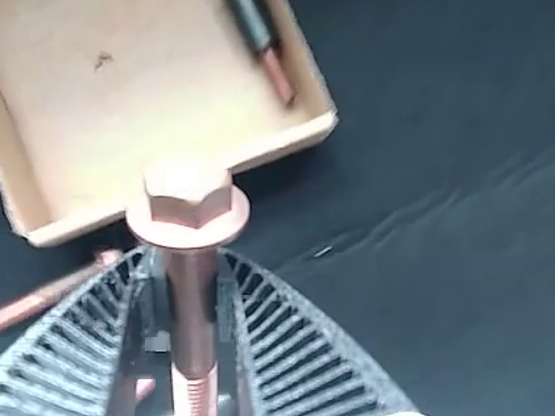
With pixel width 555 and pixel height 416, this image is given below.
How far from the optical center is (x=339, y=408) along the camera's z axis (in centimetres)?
8.8

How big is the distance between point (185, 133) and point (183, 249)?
0.231 m

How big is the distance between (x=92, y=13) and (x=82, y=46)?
21 millimetres

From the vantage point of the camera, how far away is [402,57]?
0.346 m

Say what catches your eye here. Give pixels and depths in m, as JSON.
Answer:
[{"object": "copper bolt", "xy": [183, 321], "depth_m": 0.125}]

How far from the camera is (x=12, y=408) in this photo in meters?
0.085

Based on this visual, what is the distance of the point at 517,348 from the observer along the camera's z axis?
32.3 centimetres

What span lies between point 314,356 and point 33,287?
0.253 metres

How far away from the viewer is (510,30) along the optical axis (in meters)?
0.351

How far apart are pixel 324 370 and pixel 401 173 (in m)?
0.251

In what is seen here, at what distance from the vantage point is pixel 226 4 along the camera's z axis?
0.344 metres

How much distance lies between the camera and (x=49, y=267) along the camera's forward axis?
0.314 meters

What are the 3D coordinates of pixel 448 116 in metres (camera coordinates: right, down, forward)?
(0.097, -0.052, 0.342)

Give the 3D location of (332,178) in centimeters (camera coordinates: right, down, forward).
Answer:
(3.1, -1.7, 33.2)

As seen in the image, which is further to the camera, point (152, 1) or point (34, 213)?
point (152, 1)

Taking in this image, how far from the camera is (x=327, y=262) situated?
0.324 meters
